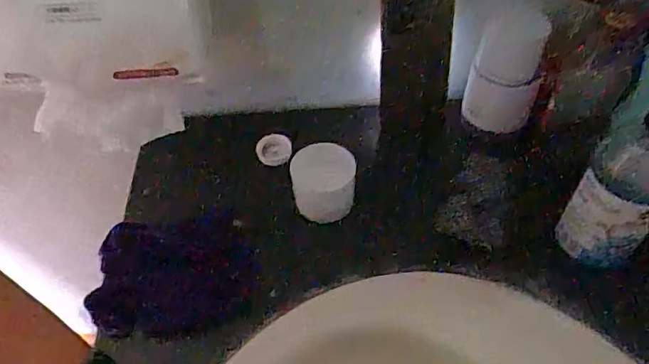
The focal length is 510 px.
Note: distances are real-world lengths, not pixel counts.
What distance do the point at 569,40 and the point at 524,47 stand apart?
43 mm

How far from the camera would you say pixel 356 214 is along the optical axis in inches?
21.04

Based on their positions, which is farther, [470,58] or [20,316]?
[470,58]

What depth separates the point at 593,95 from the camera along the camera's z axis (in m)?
0.537

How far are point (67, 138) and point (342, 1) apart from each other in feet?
1.063

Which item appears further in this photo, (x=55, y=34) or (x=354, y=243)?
(x=354, y=243)

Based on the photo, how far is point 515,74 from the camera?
55.3cm

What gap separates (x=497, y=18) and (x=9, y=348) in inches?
19.45

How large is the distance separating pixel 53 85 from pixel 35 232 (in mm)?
322

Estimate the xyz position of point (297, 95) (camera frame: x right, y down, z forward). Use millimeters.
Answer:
(-34, -106, 623)

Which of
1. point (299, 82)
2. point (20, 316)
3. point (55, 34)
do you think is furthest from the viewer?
point (299, 82)

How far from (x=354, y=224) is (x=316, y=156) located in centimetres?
8.4

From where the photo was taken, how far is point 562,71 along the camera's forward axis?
53.6 cm

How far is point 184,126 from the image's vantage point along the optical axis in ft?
1.766

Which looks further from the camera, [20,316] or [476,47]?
[476,47]

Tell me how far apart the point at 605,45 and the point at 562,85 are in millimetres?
57

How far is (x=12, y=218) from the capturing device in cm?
68.8

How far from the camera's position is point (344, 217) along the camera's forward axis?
0.534m

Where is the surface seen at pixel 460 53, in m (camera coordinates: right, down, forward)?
(0.147, -0.139, 0.549)

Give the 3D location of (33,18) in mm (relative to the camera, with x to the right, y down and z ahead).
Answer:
(-246, -138, 428)

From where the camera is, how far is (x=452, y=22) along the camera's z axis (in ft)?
1.708

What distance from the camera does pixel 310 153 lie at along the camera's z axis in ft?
1.708

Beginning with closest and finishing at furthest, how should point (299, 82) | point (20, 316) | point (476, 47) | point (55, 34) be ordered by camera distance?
point (20, 316)
point (55, 34)
point (476, 47)
point (299, 82)
